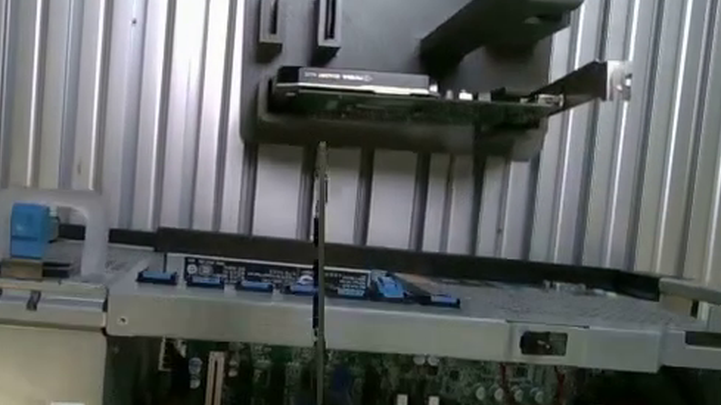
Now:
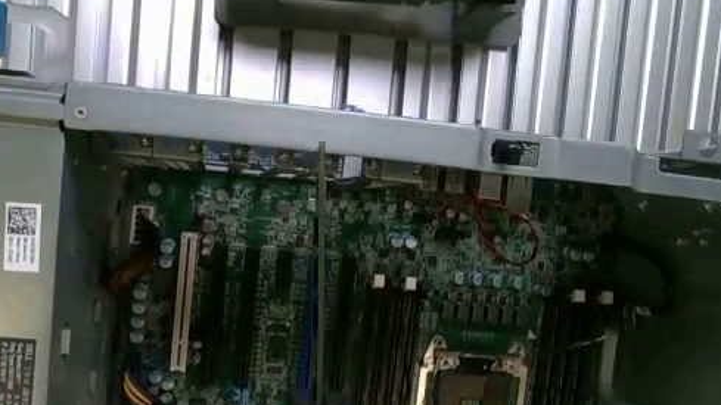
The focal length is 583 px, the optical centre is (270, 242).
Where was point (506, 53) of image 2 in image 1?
[528, 163]
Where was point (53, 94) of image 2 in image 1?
[95, 301]
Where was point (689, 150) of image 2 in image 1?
[717, 322]
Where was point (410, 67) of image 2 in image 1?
[433, 176]
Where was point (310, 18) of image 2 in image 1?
[334, 134]
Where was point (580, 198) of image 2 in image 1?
hidden
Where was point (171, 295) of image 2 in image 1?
out of view
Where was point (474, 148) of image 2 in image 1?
[503, 339]
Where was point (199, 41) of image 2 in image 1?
[225, 160]
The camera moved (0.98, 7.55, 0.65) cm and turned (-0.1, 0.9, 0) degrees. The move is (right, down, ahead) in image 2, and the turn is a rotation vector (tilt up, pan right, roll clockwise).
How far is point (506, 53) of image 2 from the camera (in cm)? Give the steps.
In image 1: (528, 163)
Lens distortion: small
With the camera's turn undone = (528, 163) rotated by (0.1, -0.9, 0) degrees = (517, 163)
Parallax in y = 163 - 53 = 110 px
Pixels from centre = 163 - 242 = -79 px
Depth = (focal length * move down - pixels from centre * move ahead) / parallax = (583 * 7.55 - (-79) * 0.65) / 110 = (4401.65 - (-51.35)) / 110 = 4453 / 110 = 40.5 cm
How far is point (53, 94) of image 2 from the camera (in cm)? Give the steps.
In image 1: (95, 301)
Lens distortion: small
With the camera's turn undone = (95, 301) rotated by (0.1, -0.9, 0) degrees = (85, 300)
Parallax in y = 300 - 94 = 206 px
Pixels from centre = 300 - 242 = 58 px
Depth = (focal length * move down - pixels from centre * move ahead) / parallax = (583 * 7.55 - 58 * 0.65) / 206 = (4401.65 - 37.7) / 206 = 4363.95 / 206 = 21.2 cm
